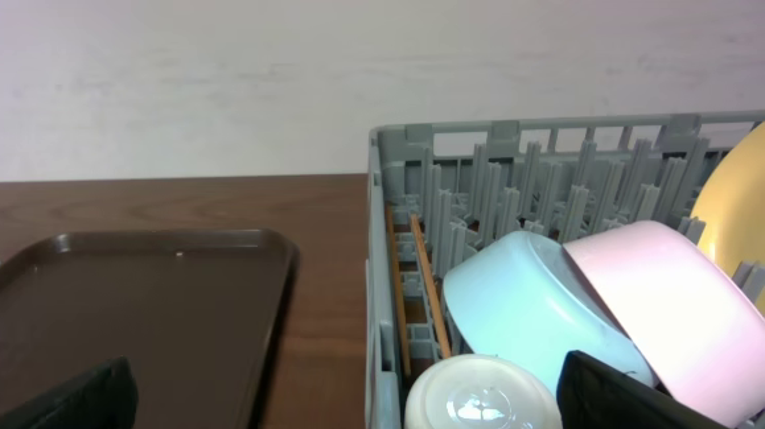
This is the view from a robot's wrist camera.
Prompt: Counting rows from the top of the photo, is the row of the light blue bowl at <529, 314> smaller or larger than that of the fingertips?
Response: smaller

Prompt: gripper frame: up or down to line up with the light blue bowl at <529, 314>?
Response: down

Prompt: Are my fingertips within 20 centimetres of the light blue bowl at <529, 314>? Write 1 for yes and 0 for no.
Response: 1

